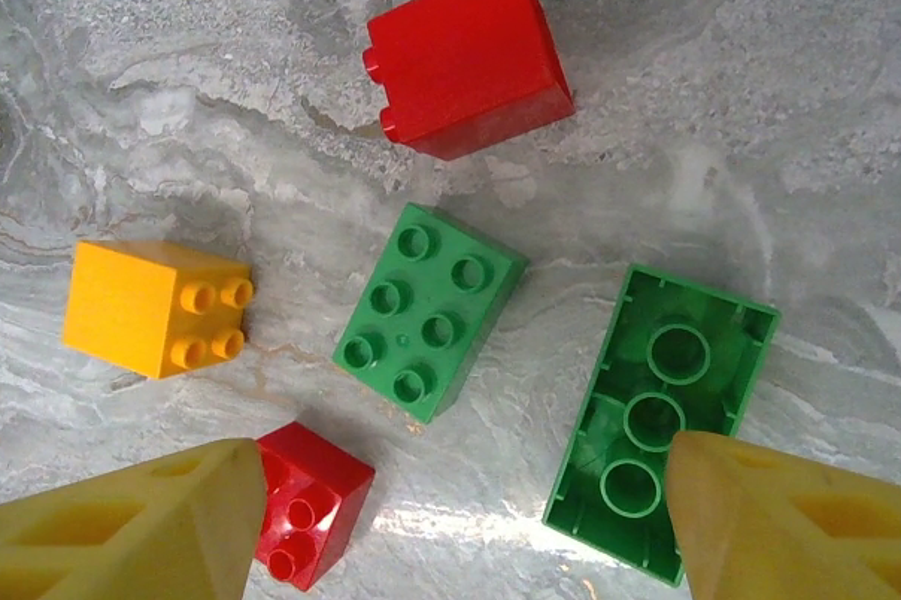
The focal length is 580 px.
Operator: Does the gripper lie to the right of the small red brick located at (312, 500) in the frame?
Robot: yes
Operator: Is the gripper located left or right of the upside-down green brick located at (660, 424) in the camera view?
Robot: left
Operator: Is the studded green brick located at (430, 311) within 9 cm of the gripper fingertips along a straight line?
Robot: yes
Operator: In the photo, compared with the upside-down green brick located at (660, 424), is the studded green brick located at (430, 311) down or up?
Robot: up
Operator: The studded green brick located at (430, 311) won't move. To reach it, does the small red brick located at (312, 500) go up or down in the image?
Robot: up
